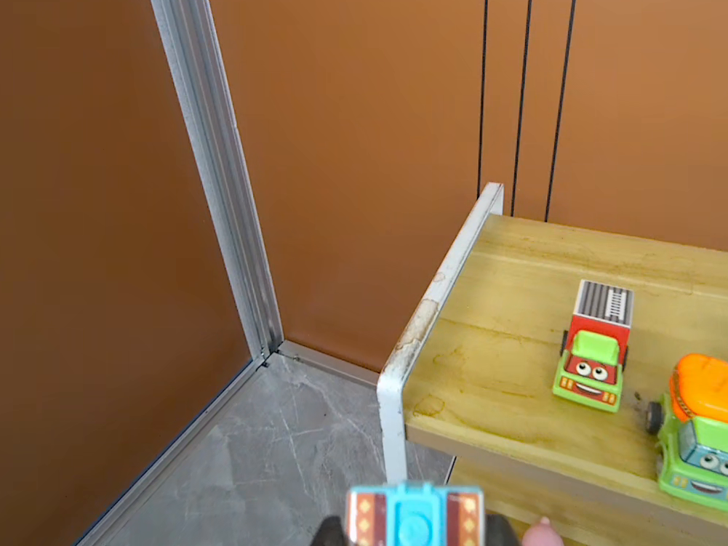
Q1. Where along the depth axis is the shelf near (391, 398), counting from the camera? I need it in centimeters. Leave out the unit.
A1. 21.9

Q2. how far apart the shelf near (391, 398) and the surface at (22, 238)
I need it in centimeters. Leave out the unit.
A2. 43.6

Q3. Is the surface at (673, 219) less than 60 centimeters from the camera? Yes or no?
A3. yes

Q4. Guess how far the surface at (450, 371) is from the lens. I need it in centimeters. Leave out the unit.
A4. 25.1

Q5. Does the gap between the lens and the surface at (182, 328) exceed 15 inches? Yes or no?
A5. yes

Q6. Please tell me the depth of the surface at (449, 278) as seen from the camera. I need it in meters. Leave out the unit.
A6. 0.269

